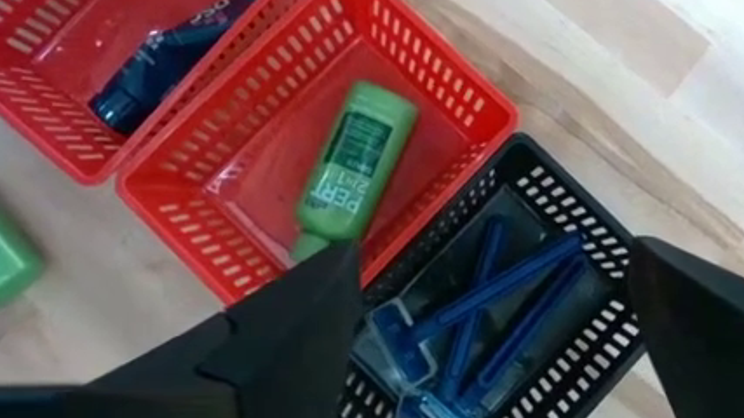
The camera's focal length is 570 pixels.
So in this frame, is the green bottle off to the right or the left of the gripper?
left
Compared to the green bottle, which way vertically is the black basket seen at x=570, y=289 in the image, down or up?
down
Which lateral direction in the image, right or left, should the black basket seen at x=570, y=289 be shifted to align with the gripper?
left
